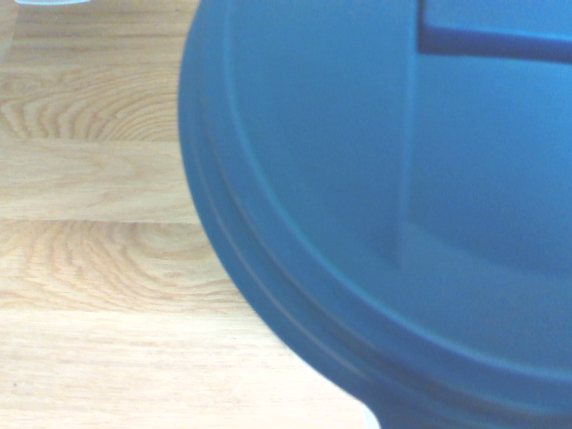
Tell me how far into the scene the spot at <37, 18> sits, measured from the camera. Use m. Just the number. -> 0.342
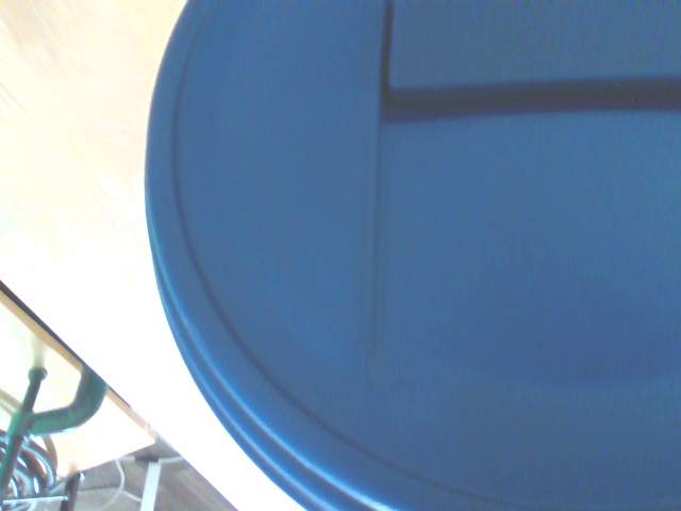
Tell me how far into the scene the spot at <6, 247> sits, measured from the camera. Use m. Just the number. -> 0.386
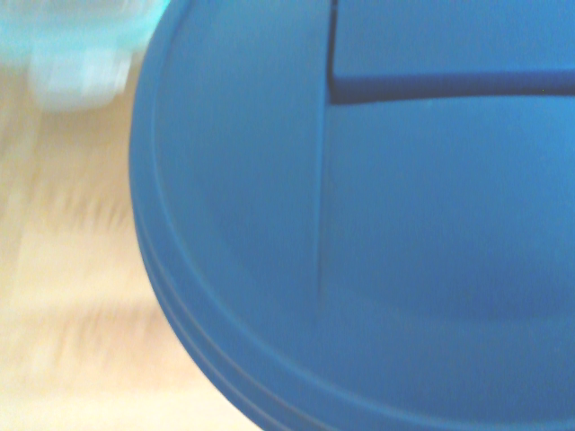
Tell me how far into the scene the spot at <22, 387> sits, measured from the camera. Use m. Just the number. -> 0.317
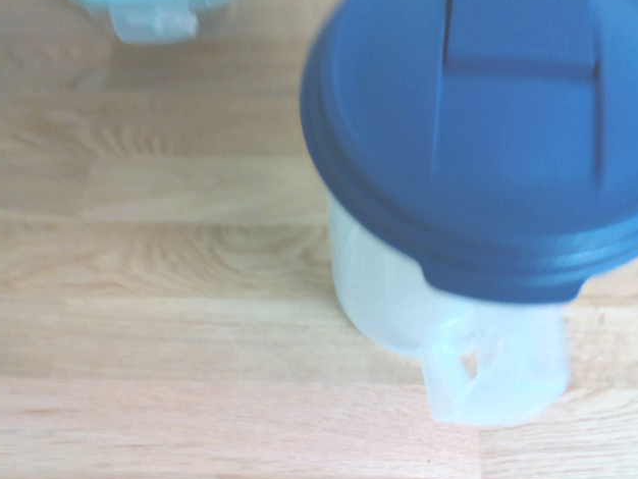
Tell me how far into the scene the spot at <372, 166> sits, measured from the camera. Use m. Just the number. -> 0.178
